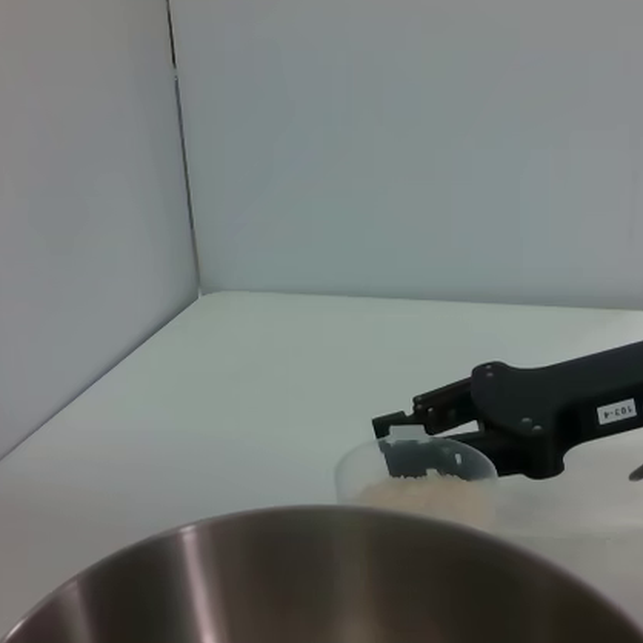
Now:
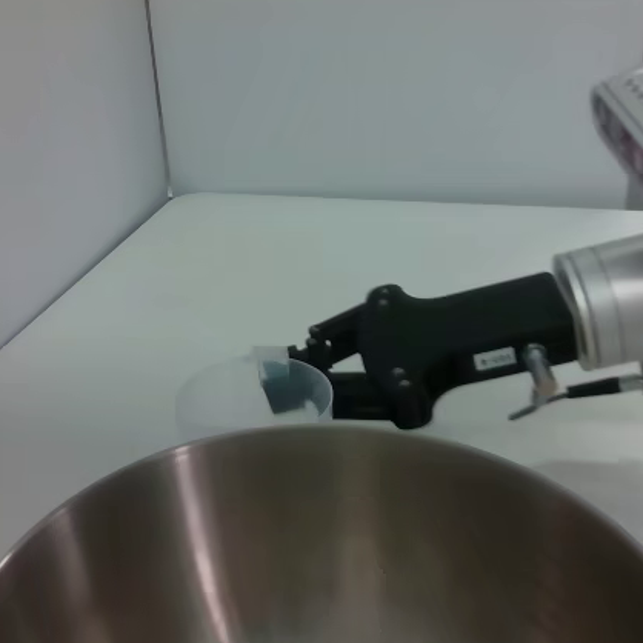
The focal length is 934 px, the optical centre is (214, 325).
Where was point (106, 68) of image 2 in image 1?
[141, 173]
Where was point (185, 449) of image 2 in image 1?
[191, 529]
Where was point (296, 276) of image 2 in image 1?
[318, 370]
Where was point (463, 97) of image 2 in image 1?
[483, 202]
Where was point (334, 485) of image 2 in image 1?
[338, 567]
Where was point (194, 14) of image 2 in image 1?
[226, 124]
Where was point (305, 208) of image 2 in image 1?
[330, 306]
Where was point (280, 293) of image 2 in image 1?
[302, 386]
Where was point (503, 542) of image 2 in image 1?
[501, 626]
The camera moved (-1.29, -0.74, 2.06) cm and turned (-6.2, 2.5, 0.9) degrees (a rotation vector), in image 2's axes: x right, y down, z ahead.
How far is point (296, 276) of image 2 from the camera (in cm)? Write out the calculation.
Match in image 1: (318, 370)
Lens distortion: small
With the camera's turn undone = (318, 370) rotated by (6.2, -2.5, -0.9) degrees = (277, 268)
Disparity in x = 277 - 296 = -19 px
Pixels from centre = 277 - 214 = 63 px
Depth = (focal length * move right - pixels from centre * move ahead) / disparity = (934 * (-1.29) - 63 * 2.06) / (-19) = (-1204.86 - 129.78) / (-19) = -1334.64 / (-19) = 70.2 cm
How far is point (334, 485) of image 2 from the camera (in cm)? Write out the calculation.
Match in image 1: (338, 567)
Lens distortion: small
With the camera's turn undone = (338, 567) rotated by (6.2, -2.5, -0.9) degrees = (297, 459)
Disparity in x = 297 - 334 = -37 px
Pixels from centre = 297 - 214 = 83 px
Depth = (focal length * move right - pixels from centre * move ahead) / disparity = (934 * (-1.29) - 83 * 2.06) / (-37) = (-1204.86 - 170.98) / (-37) = -1375.84 / (-37) = 37.2 cm
